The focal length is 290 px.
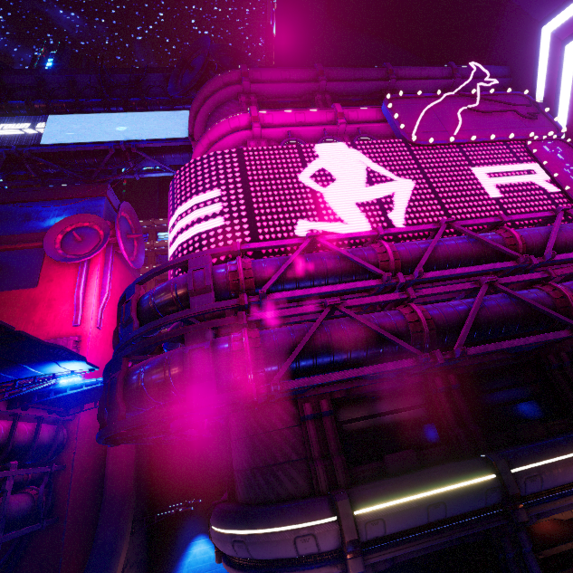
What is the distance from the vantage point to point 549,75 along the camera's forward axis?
19122 mm

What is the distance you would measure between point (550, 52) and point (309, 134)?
678 inches

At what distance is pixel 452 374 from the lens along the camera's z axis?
1085cm

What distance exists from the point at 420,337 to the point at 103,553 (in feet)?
58.7

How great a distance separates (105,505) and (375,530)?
1497 centimetres

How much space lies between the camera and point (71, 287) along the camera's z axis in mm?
19649

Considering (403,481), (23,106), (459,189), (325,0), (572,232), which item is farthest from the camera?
(325,0)

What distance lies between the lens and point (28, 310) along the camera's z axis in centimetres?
1867

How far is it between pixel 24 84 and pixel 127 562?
120ft

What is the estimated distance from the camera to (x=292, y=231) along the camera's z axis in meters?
11.7

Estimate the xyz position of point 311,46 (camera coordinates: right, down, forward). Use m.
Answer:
(3.97, -37.57, 45.31)

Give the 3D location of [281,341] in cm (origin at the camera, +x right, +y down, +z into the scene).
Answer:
(-15, 149, 779)

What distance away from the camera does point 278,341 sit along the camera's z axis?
25.6 feet

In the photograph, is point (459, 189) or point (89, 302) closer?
point (459, 189)

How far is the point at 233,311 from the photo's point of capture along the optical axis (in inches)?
360

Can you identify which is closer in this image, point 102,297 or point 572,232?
point 572,232

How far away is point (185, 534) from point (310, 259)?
2028cm

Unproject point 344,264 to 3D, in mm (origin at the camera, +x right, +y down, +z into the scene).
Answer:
(1918, -718, 9582)

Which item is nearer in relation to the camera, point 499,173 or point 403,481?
point 403,481

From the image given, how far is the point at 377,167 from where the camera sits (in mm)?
13945

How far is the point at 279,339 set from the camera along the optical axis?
7835 millimetres

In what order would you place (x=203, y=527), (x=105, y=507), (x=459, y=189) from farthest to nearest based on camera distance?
(x=203, y=527), (x=105, y=507), (x=459, y=189)

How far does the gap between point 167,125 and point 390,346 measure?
27.3m
